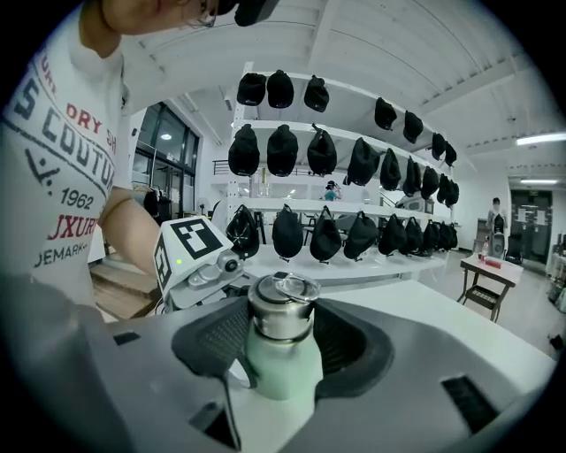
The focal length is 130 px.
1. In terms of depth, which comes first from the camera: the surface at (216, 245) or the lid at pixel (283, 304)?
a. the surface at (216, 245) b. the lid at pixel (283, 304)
b.
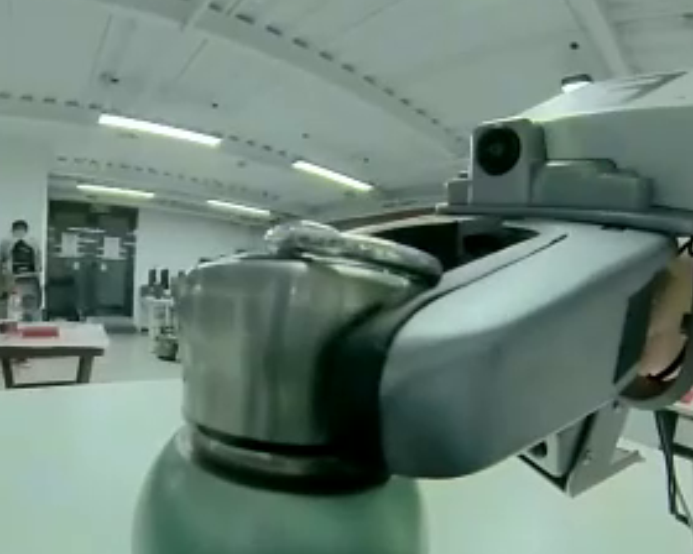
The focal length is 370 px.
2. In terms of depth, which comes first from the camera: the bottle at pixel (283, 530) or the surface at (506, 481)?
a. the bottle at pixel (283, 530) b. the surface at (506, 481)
a.
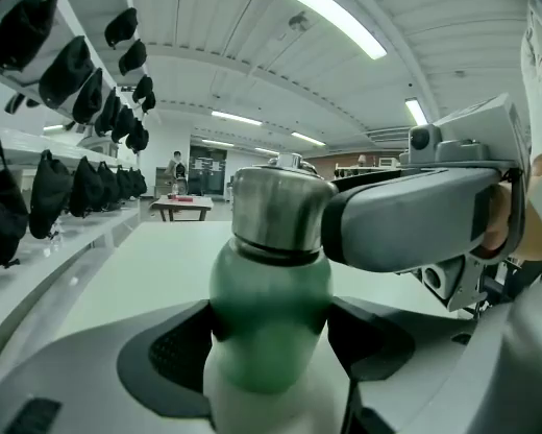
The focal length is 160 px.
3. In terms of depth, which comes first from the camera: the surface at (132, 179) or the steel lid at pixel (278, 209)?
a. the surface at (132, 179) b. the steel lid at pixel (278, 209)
b.
